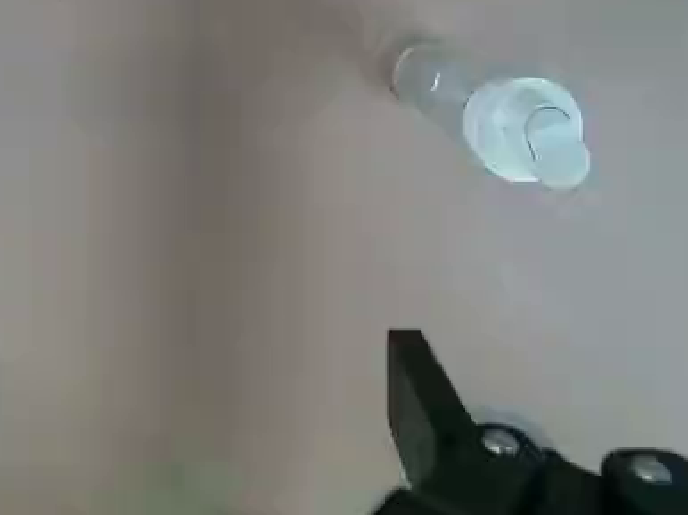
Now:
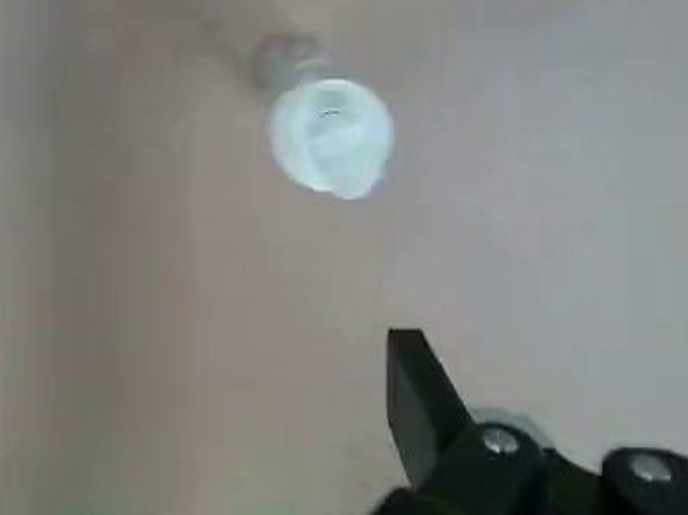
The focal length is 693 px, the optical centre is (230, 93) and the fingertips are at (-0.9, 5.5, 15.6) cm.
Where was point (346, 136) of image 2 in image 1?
[557, 131]
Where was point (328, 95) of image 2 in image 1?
[527, 93]
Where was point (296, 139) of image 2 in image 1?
[497, 134]
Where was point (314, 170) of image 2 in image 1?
[518, 162]
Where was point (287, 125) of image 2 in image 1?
[486, 121]
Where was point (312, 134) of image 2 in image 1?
[526, 128]
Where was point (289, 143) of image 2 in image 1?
[490, 138]
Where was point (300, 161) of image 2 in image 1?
[502, 154]
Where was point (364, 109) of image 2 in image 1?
[568, 107]
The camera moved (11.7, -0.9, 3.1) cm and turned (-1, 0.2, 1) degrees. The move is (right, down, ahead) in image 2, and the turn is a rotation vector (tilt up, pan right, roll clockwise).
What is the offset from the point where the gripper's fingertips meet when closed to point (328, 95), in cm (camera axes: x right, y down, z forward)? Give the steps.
Same point in image 1: (527, 93)
Lens distortion: small
Corrected for the turn = (527, 93) rotated by (1, -0.2, -1) degrees = (524, 76)
Shift in x = 524 − 328 = 196 px
Pixels from centre = 524 − 230 = 294 px
Depth = (focal length × move right − pixels from centre × move ahead) ÷ shift = (693 × 11.7 − 294 × 3.1) ÷ 196 = (8108.1 − 911.4) ÷ 196 = 7196.7 ÷ 196 = 36.7 cm
Right of the camera = (x − centre x) × depth ÷ focal length = (328 − 230) × 36.7 ÷ 693 = 5.2 cm
Down from the camera = (y − centre y) × depth ÷ focal length = (95 − 93) × 36.7 ÷ 693 = 0.1 cm
Offset = (right, down, depth) − fingertips = (5.2, 0.1, 36.7) − (-0.9, 5.5, 15.6) = (6.1, -5.4, 21.1) cm
Between the fingers? no
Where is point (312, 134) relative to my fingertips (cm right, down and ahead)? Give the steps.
Same point in image 1: (526, 128)
Lens distortion: small
Corrected for the turn = (526, 128) rotated by (1, -0.2, -1) degrees = (523, 111)
Shift in x = 523 − 312 = 211 px
Pixels from centre = 523 − 230 = 293 px
Depth = (focal length × move right − pixels from centre × move ahead) ÷ shift = (693 × 11.7 − 293 × 3.1) ÷ 211 = (8108.1 − 908.3) ÷ 211 = 7199.8 ÷ 211 = 34.1 cm
Right of the camera = (x − centre x) × depth ÷ focal length = (312 − 230) × 34.1 ÷ 693 = 4.0 cm
Down from the camera = (y − centre y) × depth ÷ focal length = (134 − 93) × 34.1 ÷ 693 = 2.0 cm
Offset = (right, down, depth) − fingertips = (4.0, 2.0, 34.1) − (-0.9, 5.5, 15.6) = (4.9, -3.5, 18.5) cm
Between the fingers? no
